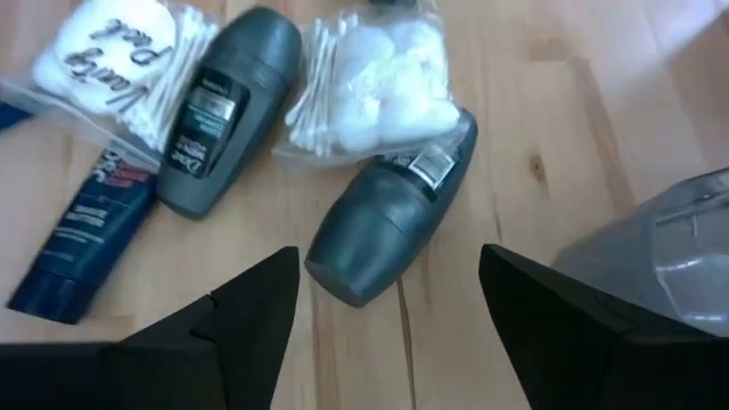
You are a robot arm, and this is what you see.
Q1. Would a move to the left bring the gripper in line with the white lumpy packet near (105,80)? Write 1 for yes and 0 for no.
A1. 1

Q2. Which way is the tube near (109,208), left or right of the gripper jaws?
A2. Left.

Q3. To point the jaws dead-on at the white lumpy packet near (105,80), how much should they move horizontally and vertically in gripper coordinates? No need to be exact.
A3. 14 centimeters left, 5 centimeters up.

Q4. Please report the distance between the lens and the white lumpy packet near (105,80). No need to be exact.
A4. Roughly 19 centimeters.

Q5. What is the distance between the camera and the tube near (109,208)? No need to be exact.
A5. Roughly 18 centimeters.

